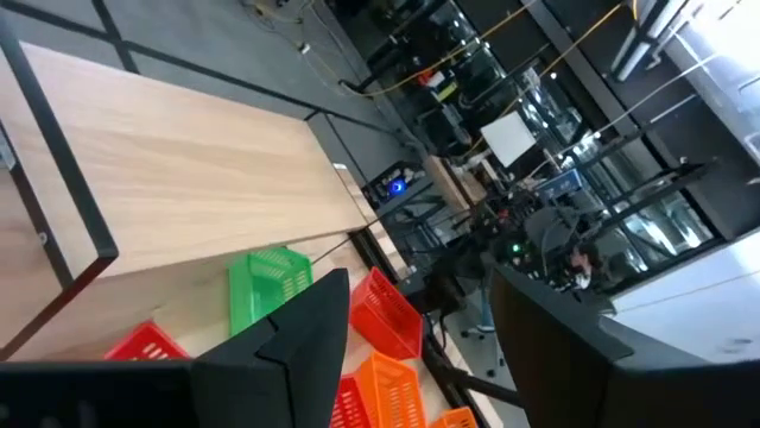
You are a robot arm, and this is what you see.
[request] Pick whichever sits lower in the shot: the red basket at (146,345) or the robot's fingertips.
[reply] The red basket at (146,345)
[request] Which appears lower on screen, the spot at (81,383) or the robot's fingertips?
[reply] The spot at (81,383)
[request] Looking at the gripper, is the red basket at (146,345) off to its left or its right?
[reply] Left
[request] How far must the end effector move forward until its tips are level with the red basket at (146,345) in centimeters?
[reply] 18.1 centimeters
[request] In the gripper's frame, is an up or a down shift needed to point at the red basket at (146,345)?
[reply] Down
